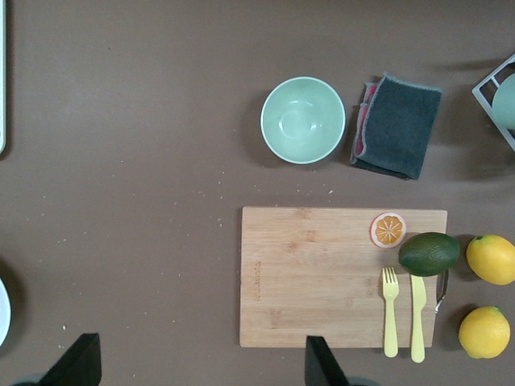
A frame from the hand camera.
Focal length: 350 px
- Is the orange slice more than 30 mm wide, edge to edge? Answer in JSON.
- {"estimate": true}
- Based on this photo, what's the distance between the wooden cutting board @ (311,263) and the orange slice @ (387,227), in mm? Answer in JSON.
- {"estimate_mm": 132}
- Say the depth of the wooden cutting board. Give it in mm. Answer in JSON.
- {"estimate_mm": 562}
